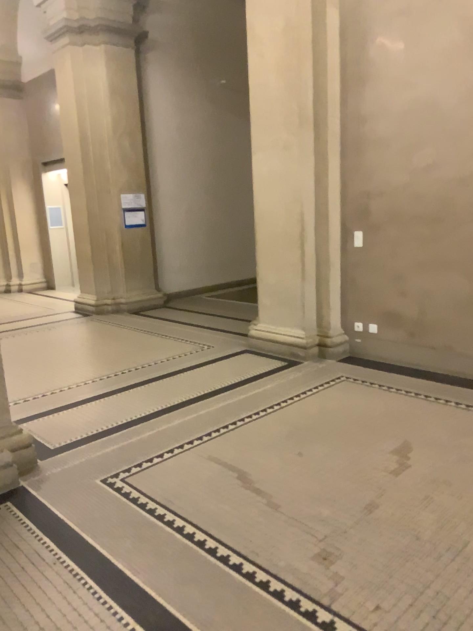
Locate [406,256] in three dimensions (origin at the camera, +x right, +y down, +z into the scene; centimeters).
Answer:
(153, -47, 464)

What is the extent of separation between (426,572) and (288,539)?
59 cm

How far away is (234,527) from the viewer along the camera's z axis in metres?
2.47

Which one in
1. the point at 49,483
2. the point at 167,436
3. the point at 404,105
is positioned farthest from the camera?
the point at 404,105

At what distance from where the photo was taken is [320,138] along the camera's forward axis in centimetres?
485

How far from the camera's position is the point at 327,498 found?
2672 millimetres

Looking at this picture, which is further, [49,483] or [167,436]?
[167,436]

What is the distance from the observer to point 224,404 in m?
4.02

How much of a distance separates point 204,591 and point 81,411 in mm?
2225

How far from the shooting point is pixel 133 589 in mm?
2092

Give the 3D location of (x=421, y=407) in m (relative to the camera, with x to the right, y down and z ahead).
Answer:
(1.36, 0.72, 3.81)

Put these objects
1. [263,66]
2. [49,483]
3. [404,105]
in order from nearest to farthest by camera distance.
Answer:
[49,483] → [404,105] → [263,66]

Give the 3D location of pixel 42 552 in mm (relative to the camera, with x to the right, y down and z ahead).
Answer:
(-877, 1102, 2348)

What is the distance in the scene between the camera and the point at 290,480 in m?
2.85

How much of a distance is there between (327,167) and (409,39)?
3.97 feet

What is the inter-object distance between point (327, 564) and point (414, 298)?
300cm

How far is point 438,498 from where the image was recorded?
2643mm

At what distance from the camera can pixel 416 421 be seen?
354 cm

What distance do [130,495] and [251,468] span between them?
0.70 meters

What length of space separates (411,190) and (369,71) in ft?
3.68

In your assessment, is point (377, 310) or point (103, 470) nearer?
point (103, 470)

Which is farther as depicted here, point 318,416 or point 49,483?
point 318,416

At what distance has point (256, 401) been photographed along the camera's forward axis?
13.3ft
